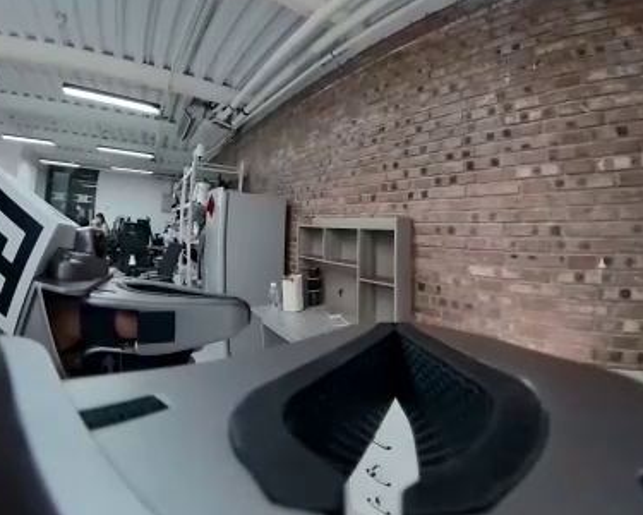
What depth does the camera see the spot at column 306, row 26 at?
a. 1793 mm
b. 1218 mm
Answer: b
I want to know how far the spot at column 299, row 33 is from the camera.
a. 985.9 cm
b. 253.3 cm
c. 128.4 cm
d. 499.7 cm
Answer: c
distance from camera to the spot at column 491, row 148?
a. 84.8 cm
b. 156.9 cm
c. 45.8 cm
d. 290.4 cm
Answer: a
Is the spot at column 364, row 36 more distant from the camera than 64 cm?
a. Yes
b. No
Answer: a
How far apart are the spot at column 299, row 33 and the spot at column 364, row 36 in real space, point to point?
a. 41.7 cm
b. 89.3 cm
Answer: a
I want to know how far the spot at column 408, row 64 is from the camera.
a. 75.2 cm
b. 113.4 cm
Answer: b
